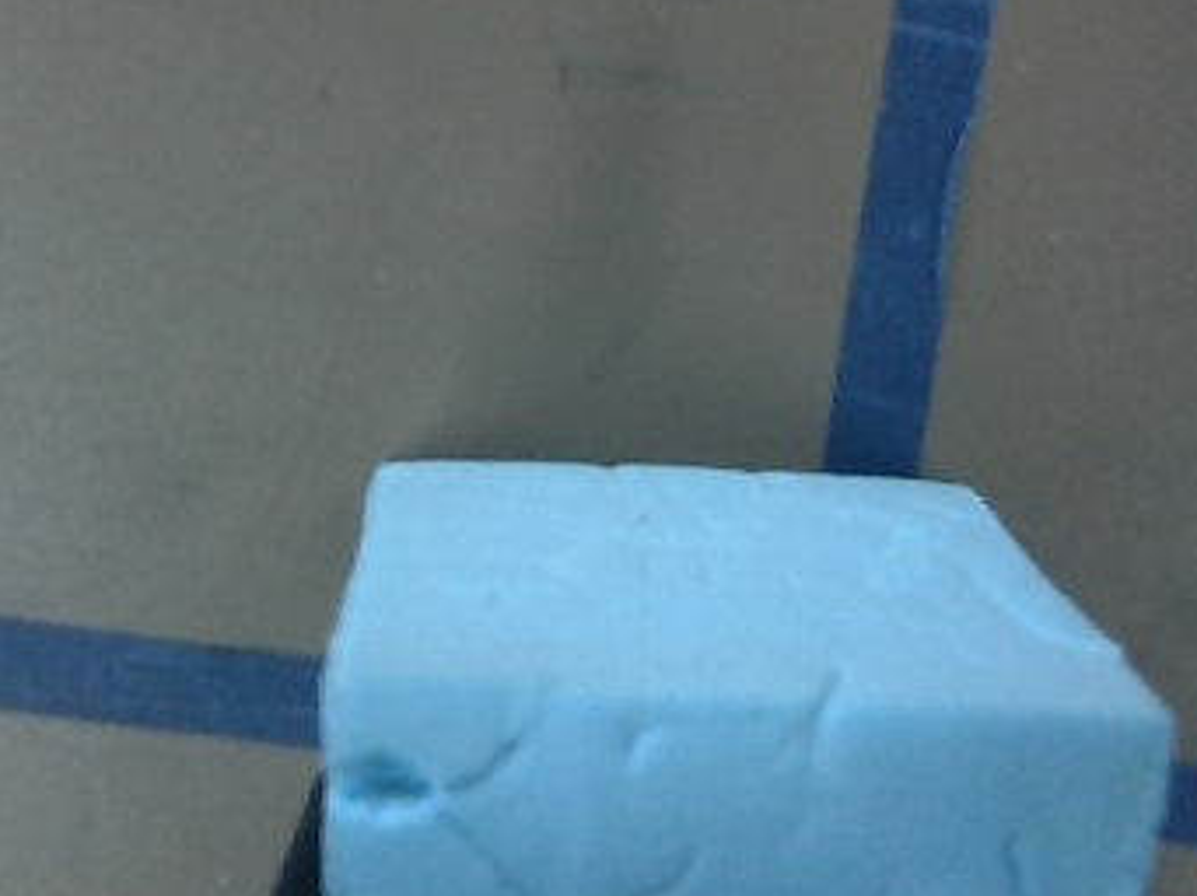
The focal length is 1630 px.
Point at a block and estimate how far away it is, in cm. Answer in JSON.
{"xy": [747, 789], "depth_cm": 10.6}
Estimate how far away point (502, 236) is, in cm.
16.8
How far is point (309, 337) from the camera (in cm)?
16.9
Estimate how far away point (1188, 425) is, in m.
0.172
